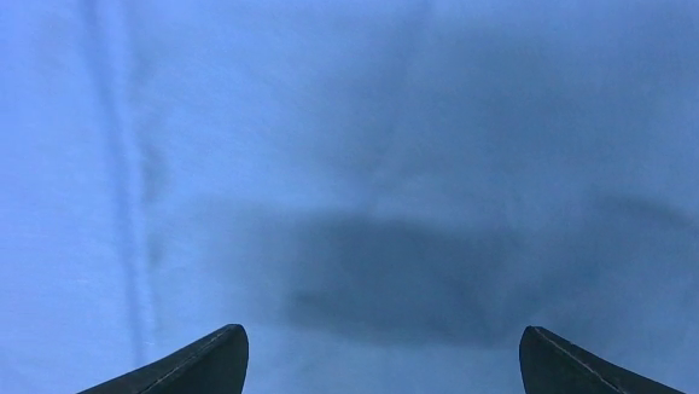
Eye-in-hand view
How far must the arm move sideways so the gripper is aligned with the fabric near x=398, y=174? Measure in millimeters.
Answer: 8 mm right
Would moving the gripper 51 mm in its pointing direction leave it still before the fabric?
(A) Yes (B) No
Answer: (B)
